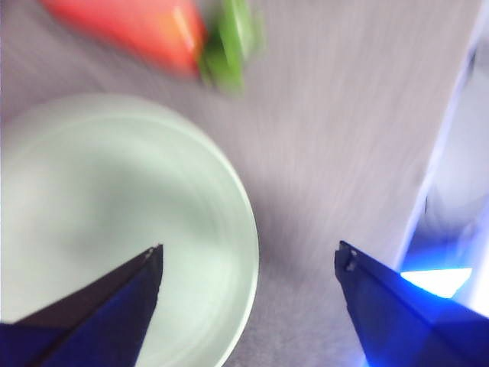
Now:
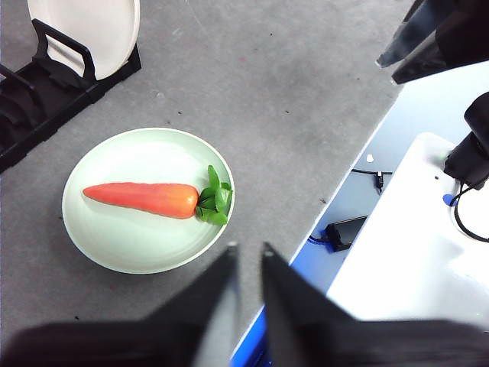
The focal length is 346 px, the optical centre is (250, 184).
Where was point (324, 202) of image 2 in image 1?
[423, 174]
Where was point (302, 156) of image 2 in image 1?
[362, 84]
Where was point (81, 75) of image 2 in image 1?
out of view
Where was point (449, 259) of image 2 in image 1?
out of view
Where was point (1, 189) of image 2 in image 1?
out of view
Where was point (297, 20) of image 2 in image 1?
out of view
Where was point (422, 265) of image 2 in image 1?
out of view
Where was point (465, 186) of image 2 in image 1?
out of view
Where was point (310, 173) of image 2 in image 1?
[384, 117]
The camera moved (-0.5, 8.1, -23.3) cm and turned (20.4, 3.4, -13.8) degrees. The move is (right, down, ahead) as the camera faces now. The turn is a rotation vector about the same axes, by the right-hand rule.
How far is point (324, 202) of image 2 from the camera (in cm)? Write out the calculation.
Match in image 1: (423, 174)
Lens distortion: small
With the camera's turn undone = (423, 174) rotated by (-20.4, -3.4, 13.8) degrees = (392, 341)
Shift in y = 341 - 202 = 139 px
Pixels from centre = 341 - 184 = 157 px
Depth = (focal length * move down - pixels from centre * move ahead) / shift = (346 * 8.1 - 157 * (-23.3)) / 139 = (2802.6 - (-3658.1)) / 139 = 6460.7 / 139 = 46.5 cm
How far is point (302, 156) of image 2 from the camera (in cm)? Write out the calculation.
Match in image 1: (362, 84)
Lens distortion: small
With the camera's turn undone = (362, 84) rotated by (-20.4, -3.4, 13.8) degrees = (342, 235)
Shift in y = 235 - 156 = 79 px
Pixels from centre = 235 - 184 = 51 px
Depth = (focal length * move down - pixels from centre * move ahead) / shift = (346 * 8.1 - 51 * (-23.3)) / 79 = (2802.6 - (-1188.3)) / 79 = 3990.9 / 79 = 50.5 cm
